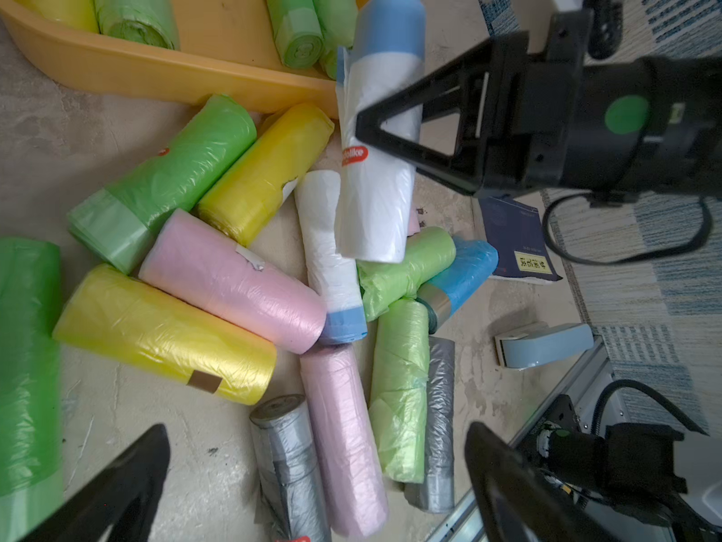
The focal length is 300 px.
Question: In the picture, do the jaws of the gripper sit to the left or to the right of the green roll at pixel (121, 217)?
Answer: right

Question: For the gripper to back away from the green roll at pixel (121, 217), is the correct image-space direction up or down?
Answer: down

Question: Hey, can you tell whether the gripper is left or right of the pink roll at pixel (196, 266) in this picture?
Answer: right

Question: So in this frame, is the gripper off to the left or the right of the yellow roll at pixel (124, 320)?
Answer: right

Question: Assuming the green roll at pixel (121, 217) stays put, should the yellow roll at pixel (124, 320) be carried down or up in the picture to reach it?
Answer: up

